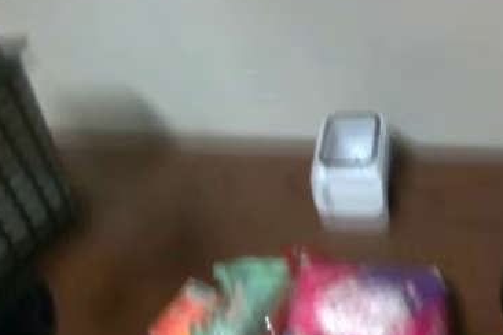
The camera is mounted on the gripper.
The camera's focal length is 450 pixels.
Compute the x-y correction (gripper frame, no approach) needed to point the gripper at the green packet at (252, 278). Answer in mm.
Move 16 millimeters to the left and 253 millimeters down.
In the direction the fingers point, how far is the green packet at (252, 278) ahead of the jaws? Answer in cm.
Approximately 28.8 centimeters.
